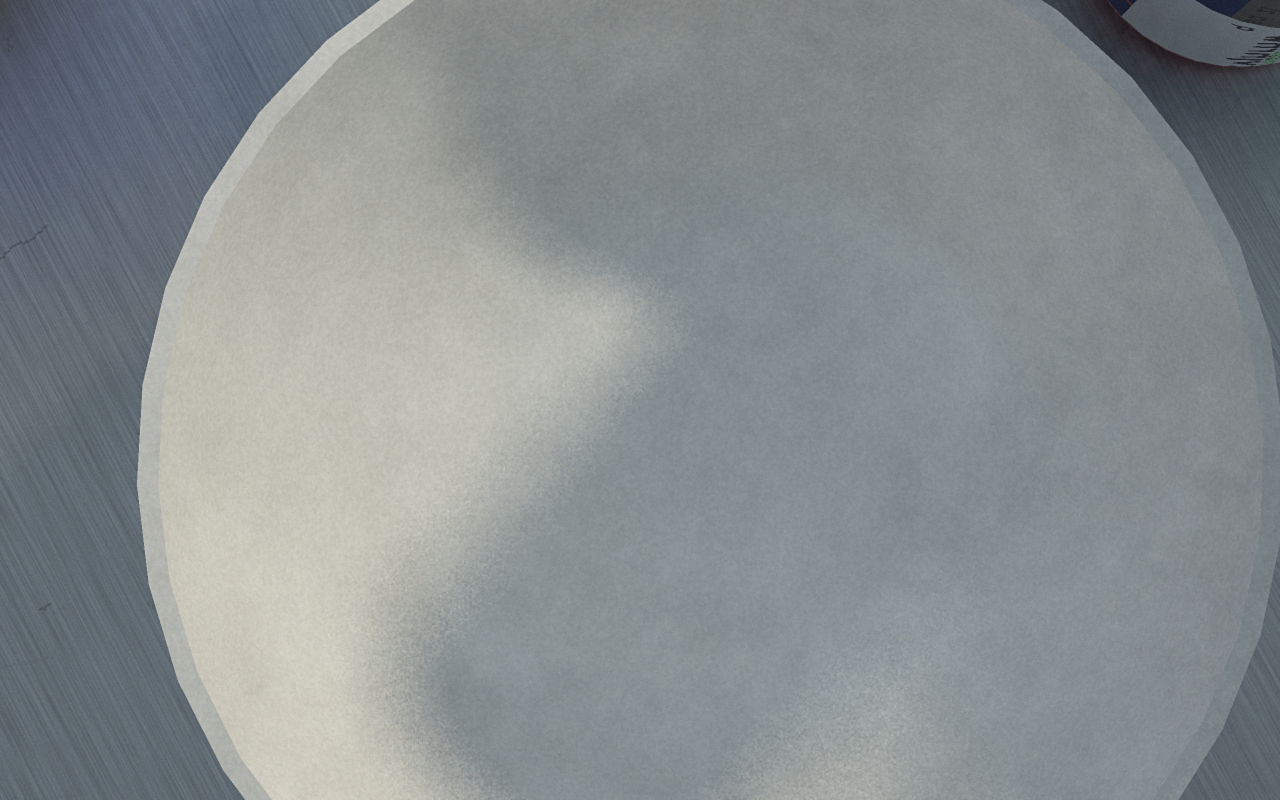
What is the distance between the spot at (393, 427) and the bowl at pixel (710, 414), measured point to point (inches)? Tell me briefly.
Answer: Close to 2.0 in.
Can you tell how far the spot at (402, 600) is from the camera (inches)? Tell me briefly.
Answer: 15.5 in or so.
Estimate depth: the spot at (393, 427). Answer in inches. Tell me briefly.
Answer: 15.6 in.
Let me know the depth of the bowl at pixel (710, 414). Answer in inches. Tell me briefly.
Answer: 15.8 in, roughly.
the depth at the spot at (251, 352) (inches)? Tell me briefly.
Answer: 14.7 in, roughly.
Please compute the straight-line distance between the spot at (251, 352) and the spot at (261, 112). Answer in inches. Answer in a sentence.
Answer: I'd say 1.5 in.
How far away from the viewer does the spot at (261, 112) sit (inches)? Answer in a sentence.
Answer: That's 14.1 in.
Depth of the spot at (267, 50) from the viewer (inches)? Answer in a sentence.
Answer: That's 16.1 in.
